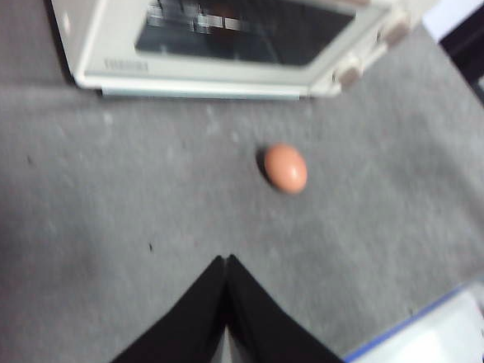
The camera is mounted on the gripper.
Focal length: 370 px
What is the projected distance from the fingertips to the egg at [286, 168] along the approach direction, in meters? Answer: Approx. 0.294 m
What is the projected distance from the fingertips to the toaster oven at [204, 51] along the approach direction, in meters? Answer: Approx. 0.276 m
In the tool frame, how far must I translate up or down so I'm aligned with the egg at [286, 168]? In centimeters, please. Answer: 7.0 cm down
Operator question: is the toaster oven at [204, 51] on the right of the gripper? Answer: No
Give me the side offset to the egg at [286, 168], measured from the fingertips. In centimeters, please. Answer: 6.7 cm right
